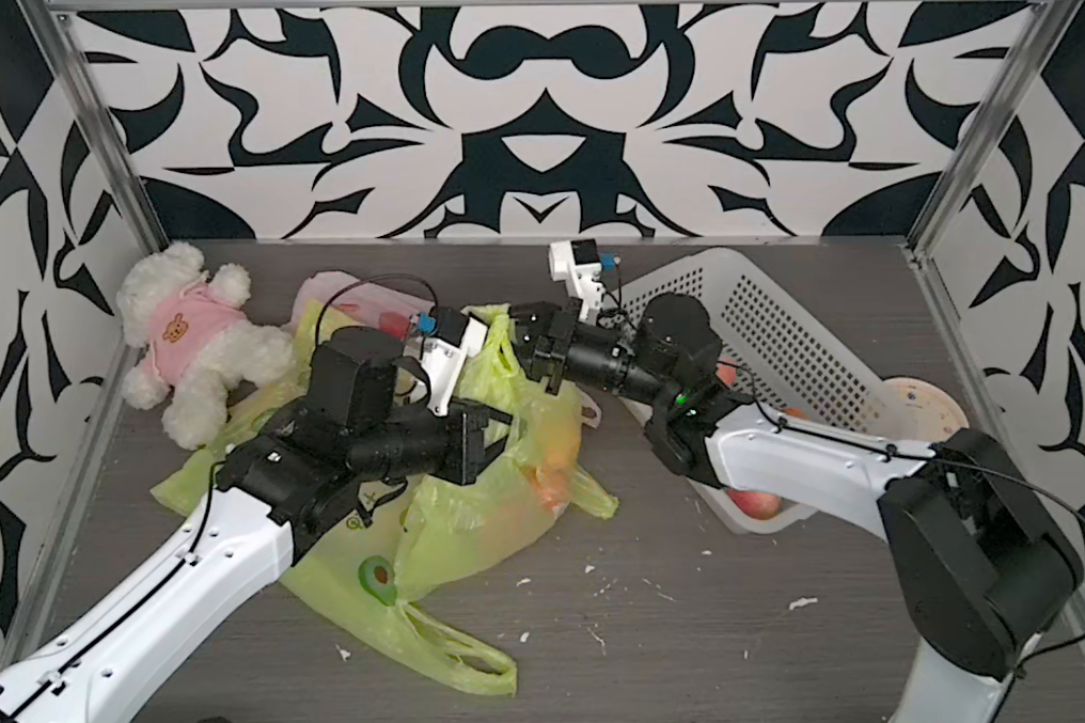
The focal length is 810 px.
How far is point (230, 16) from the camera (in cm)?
98.7
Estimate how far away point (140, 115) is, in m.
1.089
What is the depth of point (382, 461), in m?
0.640
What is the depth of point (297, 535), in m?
0.547
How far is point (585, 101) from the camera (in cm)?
109.3
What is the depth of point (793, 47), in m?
1.038
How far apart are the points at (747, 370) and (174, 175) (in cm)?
85.4
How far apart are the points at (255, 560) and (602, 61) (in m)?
0.773
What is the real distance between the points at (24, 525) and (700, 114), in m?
0.993
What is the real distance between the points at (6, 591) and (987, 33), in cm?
133.3
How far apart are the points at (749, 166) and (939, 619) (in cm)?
79.1
